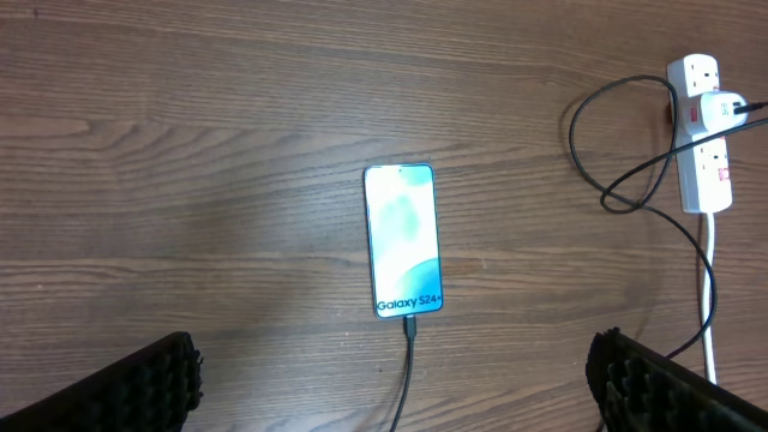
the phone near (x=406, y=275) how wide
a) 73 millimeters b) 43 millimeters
a
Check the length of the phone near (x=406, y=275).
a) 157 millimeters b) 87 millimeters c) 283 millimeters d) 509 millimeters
a
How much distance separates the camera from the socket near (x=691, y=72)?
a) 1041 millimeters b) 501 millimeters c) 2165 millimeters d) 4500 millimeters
b
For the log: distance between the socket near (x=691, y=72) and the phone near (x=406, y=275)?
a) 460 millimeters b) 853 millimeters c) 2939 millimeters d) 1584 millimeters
a
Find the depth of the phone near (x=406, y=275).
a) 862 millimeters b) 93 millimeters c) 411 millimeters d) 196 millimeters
c
